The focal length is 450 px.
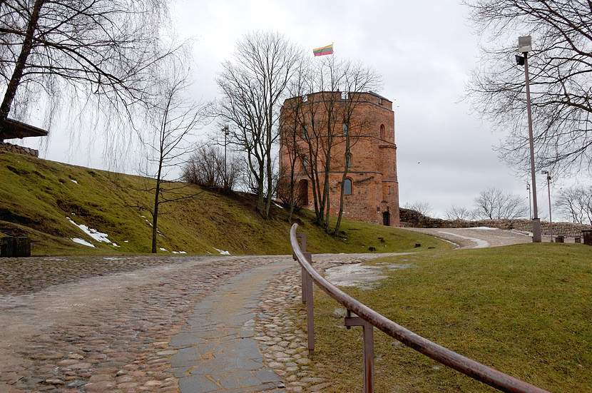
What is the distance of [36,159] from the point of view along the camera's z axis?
24516 millimetres

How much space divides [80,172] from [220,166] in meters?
11.9

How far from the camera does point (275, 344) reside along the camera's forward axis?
486 cm

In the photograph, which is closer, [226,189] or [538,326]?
[538,326]

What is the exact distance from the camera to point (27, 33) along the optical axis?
7449 mm

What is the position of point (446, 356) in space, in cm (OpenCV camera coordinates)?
(67, 71, 198)

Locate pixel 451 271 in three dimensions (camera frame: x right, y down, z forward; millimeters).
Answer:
(2918, 1409, 8438)

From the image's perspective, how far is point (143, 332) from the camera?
546cm

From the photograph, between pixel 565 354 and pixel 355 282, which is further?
pixel 355 282

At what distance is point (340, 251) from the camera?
32.0m

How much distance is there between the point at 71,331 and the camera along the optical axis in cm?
531

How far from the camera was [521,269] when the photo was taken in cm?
809

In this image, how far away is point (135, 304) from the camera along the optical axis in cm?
710

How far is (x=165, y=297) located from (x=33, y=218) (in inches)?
497

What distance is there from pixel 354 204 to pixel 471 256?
119 feet

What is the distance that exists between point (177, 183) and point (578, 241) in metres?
24.6

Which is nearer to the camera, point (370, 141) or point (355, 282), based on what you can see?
point (355, 282)

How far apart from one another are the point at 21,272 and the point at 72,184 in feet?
48.8

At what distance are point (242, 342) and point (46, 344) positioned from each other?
81.1 inches

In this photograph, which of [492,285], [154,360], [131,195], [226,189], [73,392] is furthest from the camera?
[226,189]

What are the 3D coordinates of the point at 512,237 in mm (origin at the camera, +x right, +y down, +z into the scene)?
(16225, 3101, 33625)

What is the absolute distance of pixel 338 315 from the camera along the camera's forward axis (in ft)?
19.8

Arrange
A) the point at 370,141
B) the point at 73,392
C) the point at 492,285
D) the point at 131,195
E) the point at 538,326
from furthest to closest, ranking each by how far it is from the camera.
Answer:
1. the point at 370,141
2. the point at 131,195
3. the point at 492,285
4. the point at 538,326
5. the point at 73,392
